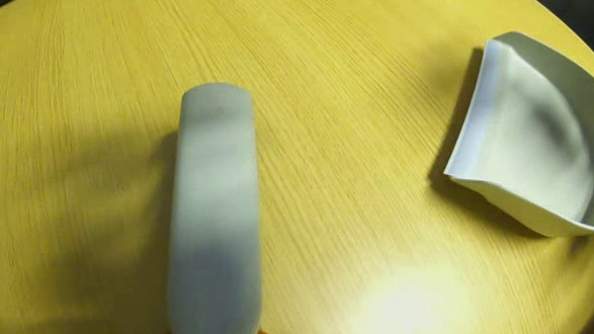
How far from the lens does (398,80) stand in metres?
0.26

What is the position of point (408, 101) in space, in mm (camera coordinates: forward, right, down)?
(249, 93, -59)

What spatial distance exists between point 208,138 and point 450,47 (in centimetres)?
28.9

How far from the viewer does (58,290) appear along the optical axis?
14.5 cm

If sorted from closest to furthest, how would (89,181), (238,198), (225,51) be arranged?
(238,198) → (89,181) → (225,51)

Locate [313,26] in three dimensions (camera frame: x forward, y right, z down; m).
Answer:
(0.276, 0.022, -0.146)

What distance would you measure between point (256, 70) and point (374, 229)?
15.7 cm

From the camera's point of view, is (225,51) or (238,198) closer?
(238,198)

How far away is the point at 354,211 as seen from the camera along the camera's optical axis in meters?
0.20

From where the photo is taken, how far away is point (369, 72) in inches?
10.14

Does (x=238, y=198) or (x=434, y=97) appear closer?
(x=238, y=198)

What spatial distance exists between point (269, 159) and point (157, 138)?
76mm

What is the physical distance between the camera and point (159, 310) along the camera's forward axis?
0.15m

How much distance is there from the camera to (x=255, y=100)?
0.23 meters

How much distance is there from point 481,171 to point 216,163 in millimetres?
200

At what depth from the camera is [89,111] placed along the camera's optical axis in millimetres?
202

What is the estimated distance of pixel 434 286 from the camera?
0.609 feet

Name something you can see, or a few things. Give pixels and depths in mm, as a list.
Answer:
- wooden desktop [49, 200]: 169 mm
